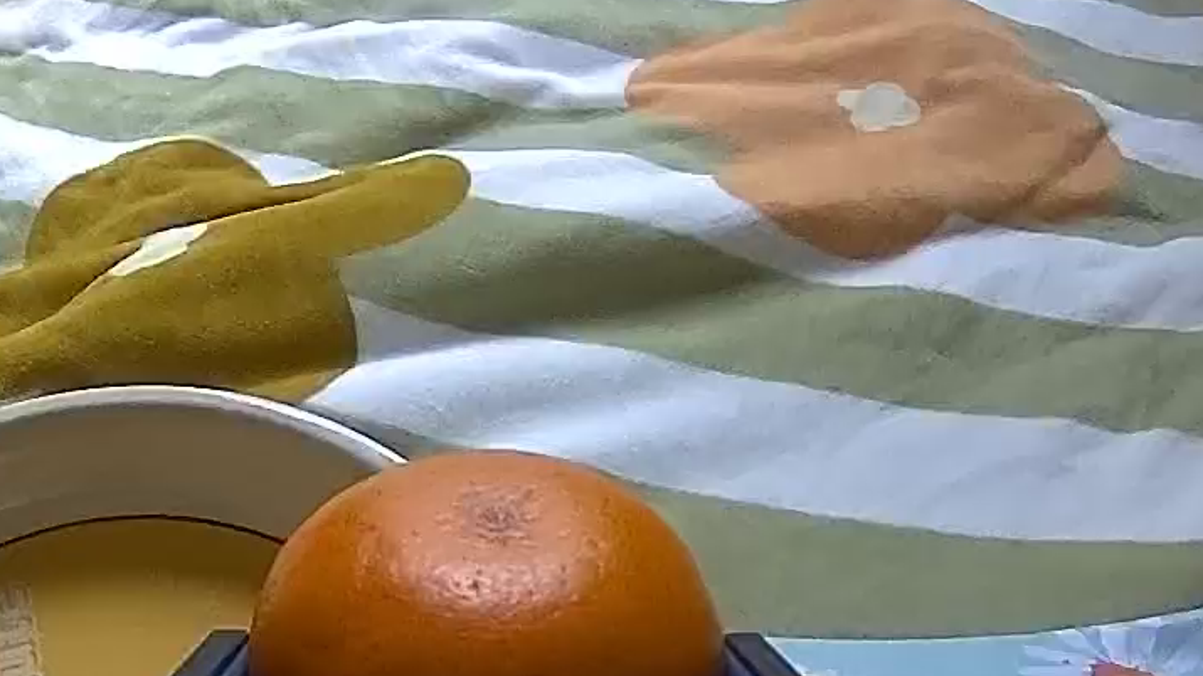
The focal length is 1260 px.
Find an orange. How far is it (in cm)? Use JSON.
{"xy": [485, 649], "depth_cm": 11.8}
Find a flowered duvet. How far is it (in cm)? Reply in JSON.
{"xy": [944, 187], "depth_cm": 63.9}
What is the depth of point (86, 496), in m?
0.290
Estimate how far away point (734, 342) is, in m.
0.582
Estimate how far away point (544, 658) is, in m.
0.118
